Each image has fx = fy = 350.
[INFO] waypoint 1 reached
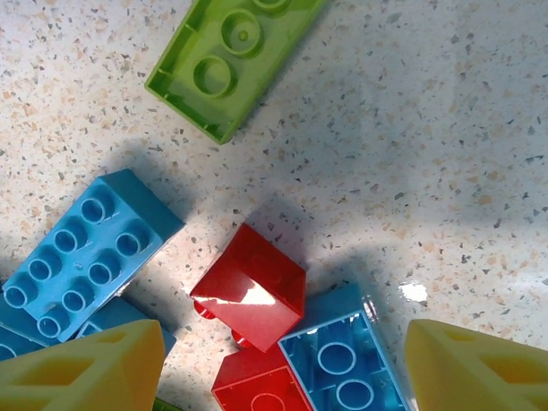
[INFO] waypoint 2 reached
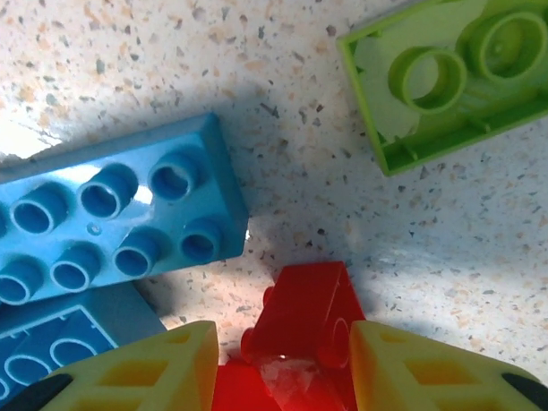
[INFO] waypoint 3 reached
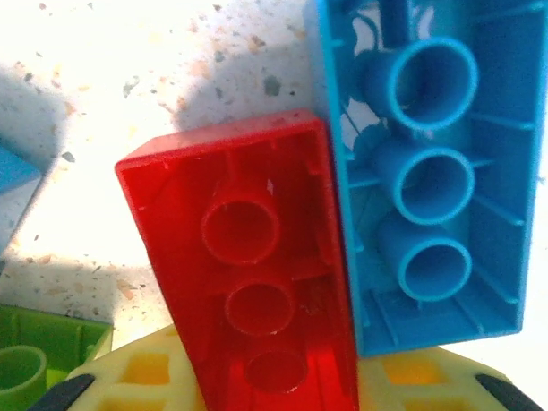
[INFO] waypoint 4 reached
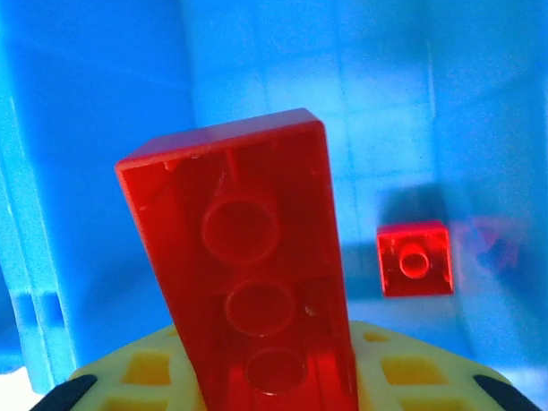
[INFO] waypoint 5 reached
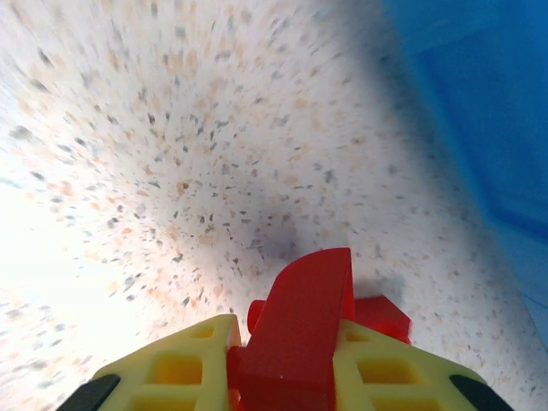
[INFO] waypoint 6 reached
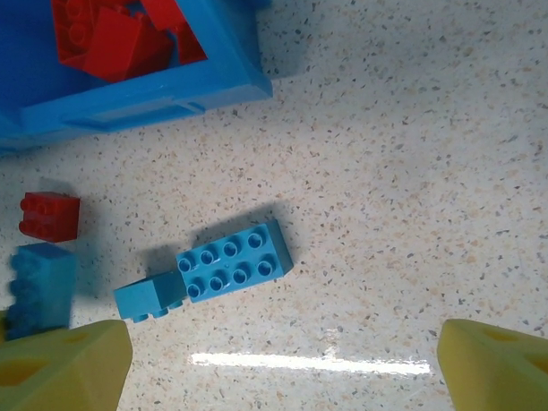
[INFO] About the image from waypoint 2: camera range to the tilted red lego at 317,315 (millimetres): 83
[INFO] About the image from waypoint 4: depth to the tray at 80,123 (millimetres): 120
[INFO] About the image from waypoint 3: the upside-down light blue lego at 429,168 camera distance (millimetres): 68
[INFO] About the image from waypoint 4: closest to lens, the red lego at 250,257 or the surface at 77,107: red lego at 250,257
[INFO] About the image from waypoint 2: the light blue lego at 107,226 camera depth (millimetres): 81
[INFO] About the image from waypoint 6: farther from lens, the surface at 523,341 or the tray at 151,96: tray at 151,96
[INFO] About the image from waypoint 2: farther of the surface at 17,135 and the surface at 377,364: surface at 17,135
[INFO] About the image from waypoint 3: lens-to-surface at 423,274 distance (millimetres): 68
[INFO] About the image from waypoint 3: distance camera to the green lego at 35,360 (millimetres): 82
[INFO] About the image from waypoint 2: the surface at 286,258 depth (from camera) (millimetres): 107
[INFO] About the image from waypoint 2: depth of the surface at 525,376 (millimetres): 61
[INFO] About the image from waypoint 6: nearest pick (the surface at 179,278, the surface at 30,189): surface at 179,278
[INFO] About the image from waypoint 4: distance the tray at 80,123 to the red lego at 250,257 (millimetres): 94
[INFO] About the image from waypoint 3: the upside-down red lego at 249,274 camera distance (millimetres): 65
